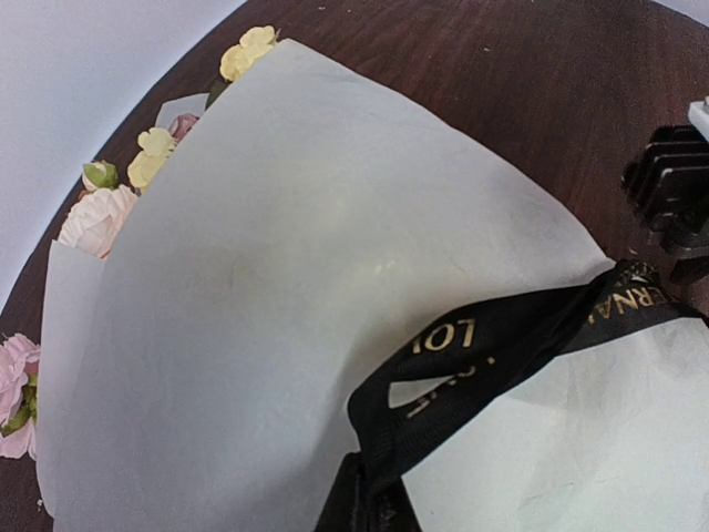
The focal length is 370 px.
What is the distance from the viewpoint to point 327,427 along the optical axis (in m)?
0.11

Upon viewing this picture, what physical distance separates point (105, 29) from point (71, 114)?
98 millimetres

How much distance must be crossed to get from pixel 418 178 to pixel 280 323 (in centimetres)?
7.7

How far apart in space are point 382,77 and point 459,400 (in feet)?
0.82

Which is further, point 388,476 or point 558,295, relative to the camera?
point 558,295

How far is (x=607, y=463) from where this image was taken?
0.10 metres

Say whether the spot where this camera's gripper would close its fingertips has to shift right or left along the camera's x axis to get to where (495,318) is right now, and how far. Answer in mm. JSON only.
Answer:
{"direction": "right", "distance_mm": 42}

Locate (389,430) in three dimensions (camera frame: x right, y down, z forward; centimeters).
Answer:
(0.7, 4.1, 9.3)

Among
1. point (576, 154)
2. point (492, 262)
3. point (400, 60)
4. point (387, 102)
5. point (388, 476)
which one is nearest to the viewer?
point (388, 476)

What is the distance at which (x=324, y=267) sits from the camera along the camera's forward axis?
0.13 meters

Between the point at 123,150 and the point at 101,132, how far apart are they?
0.256 feet

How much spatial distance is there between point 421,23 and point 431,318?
0.30 meters

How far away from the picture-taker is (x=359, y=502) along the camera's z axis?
7.1cm

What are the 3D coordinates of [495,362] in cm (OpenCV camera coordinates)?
(4.1, 2.7, 10.9)

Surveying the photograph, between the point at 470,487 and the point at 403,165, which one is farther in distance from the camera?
the point at 403,165

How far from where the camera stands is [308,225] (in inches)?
5.28

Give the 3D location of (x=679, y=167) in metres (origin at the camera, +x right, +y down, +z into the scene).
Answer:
(0.079, -0.027, 0.067)

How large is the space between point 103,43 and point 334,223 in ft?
1.23

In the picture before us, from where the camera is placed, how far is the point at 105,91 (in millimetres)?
304

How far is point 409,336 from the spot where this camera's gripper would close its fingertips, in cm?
4.6

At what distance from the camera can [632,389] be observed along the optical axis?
0.11 metres

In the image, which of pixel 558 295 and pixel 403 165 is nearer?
pixel 558 295

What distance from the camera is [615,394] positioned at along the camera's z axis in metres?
0.11

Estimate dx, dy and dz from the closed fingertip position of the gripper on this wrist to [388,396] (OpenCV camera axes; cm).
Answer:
(0.6, -1.8, 1.3)

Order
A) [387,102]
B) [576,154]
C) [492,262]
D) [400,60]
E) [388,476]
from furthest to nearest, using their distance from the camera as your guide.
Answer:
[400,60] → [576,154] → [387,102] → [492,262] → [388,476]

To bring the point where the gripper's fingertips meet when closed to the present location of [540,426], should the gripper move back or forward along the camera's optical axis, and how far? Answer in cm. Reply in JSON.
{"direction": "forward", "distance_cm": 2.0}

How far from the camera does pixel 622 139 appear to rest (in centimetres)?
20.7
